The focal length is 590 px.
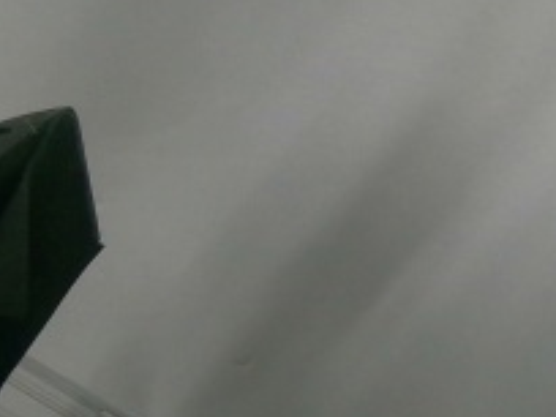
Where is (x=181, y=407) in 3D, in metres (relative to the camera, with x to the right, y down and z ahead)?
(-0.024, 0.051, 0.161)

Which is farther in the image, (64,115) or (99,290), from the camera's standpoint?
(99,290)

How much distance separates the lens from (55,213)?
85mm

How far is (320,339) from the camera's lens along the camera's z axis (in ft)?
0.509

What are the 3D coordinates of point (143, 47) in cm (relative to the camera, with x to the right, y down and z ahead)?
(-3.2, -3.9, 14.4)

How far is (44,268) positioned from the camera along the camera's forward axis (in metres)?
0.083

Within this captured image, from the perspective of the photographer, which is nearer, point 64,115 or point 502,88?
point 64,115

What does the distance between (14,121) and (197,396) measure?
0.320 ft

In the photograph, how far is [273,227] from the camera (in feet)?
0.494

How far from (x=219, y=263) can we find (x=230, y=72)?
0.048 meters

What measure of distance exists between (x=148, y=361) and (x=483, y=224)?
0.093m

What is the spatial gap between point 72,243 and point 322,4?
0.083m

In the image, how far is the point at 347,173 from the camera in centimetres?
14.6

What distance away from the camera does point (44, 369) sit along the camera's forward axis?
0.162m

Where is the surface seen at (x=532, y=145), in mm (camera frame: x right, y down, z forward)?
(64, -16, 142)

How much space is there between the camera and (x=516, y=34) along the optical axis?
137mm

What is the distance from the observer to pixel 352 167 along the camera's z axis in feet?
0.480

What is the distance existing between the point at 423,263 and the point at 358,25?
0.203ft

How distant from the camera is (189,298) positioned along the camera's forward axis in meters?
0.156
